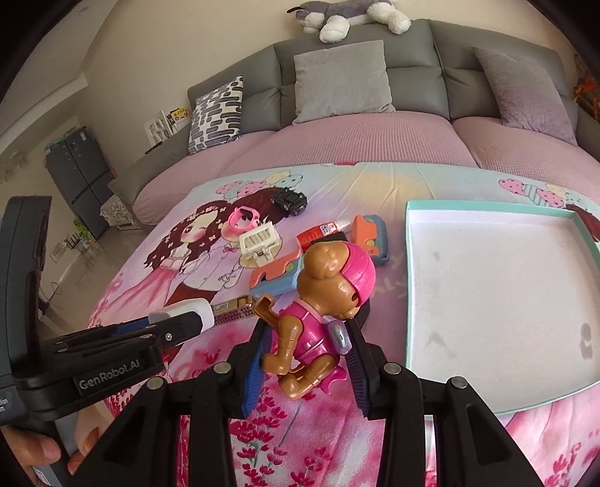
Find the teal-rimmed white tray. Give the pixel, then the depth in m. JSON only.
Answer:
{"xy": [494, 299], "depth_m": 0.162}

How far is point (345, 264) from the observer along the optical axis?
0.336 ft

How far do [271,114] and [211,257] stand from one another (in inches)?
38.10

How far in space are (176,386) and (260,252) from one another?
0.737 feet

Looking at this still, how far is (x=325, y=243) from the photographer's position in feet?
0.338

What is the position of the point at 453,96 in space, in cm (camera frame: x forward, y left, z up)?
(58.5, -59.6, 67.3)

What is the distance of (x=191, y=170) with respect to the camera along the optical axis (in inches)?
33.57

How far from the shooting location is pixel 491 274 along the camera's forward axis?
17.9 centimetres

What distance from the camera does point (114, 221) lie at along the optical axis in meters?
2.020

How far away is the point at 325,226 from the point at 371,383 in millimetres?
228

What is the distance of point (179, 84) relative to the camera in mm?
1172

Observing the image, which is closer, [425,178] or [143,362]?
[143,362]

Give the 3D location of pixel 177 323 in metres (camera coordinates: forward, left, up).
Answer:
(0.132, 0.084, -0.039)

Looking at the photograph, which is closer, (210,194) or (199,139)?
(210,194)

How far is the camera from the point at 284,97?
0.912m

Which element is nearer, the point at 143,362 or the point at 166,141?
the point at 143,362

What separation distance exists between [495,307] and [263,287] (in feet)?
0.770

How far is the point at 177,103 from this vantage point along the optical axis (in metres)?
1.318
